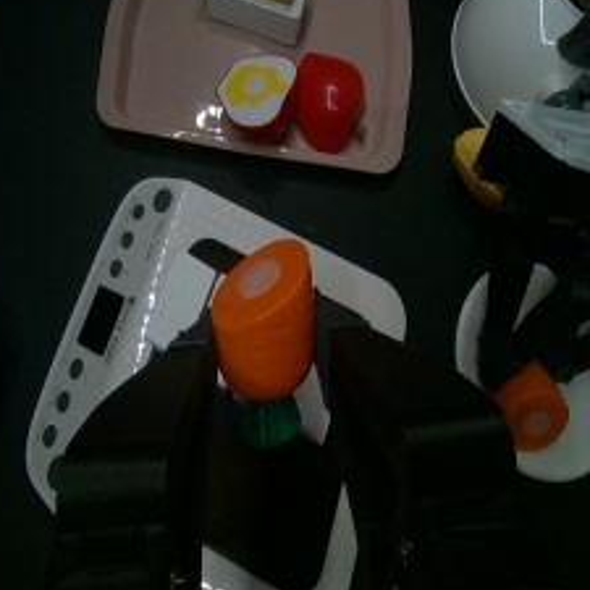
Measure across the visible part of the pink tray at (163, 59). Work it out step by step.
Real size ≈ 22.8 cm
Opposite edges: (110, 19), (410, 66)
Size in the image = √((410 − 110)² + (66 − 19)²) = 304 px
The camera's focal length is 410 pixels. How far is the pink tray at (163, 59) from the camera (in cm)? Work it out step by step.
Distance from the camera = focal length × real size / size in the image = 410 × 22.8 / 304 = 30.8 cm
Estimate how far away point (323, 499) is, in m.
0.203
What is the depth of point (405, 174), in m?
0.288
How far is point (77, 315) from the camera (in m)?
0.228
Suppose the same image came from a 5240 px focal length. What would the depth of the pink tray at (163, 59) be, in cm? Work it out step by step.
Distance from the camera = focal length × real size / size in the image = 5240 × 22.8 / 304 = 393.0 cm
